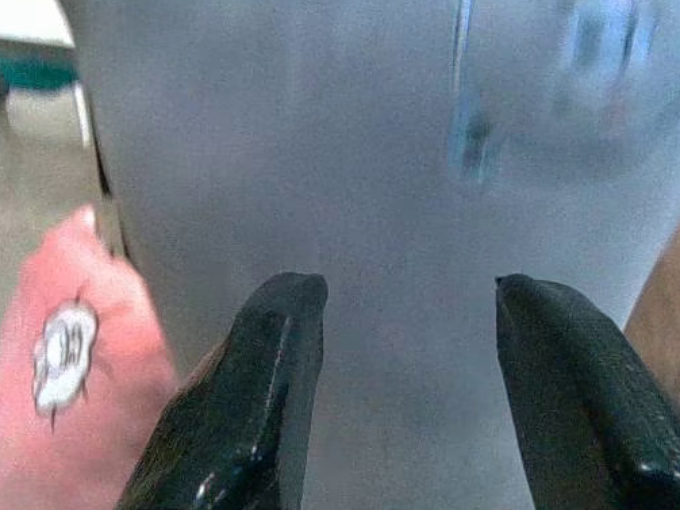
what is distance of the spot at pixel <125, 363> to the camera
15.9 inches
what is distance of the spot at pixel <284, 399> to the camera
2.6 inches
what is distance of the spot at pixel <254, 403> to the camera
2.5 inches
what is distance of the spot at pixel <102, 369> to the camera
16.0 inches
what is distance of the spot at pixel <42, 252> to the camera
19.5 inches
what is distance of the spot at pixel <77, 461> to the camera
16.5 inches
